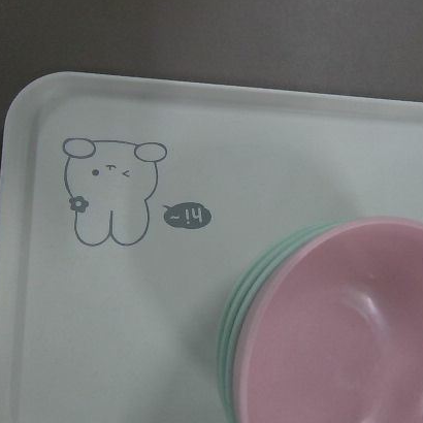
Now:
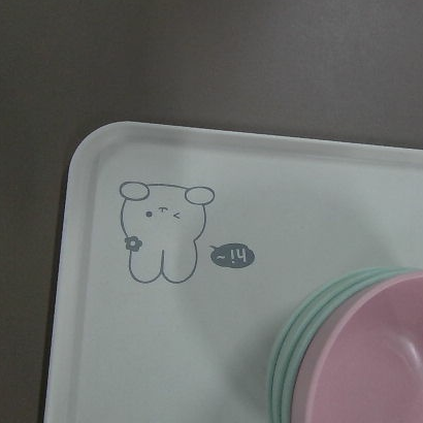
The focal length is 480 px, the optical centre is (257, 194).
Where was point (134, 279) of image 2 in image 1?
[81, 241]
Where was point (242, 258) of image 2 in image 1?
[198, 218]
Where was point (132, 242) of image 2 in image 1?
[78, 203]
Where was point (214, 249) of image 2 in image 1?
[167, 208]
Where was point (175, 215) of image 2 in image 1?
[125, 173]
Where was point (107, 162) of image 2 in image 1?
[48, 117]
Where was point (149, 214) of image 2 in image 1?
[95, 172]
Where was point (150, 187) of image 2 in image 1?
[96, 143]
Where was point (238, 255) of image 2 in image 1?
[194, 215]
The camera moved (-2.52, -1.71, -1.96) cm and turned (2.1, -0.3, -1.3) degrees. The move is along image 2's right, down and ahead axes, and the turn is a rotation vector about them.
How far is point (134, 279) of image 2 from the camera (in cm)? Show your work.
Same point in image 1: (81, 241)
Lens distortion: small
With the camera's turn undone = (81, 241) rotated by (-2.1, 0.3, 1.3) degrees = (82, 255)
Disparity in x = 82 - 134 = -52 px
Pixels from centre = 82 - 257 = -175 px
Depth = (focal length * move right - pixels from centre * move ahead) / disparity = (480 * (-2.52) - (-175) * (-1.96)) / (-52) = (-1209.6 - 343) / (-52) = -1552.6 / (-52) = 29.9 cm
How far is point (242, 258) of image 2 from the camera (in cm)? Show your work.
Same point in image 1: (198, 218)
Lens distortion: small
With the camera's turn undone = (198, 218) rotated by (-2.1, 0.3, 1.3) degrees = (200, 234)
Disparity in x = 200 - 242 = -42 px
Pixels from centre = 200 - 257 = -57 px
Depth = (focal length * move right - pixels from centre * move ahead) / disparity = (480 * (-2.52) - (-57) * (-1.96)) / (-42) = (-1209.6 - 111.72) / (-42) = -1321.32 / (-42) = 31.5 cm
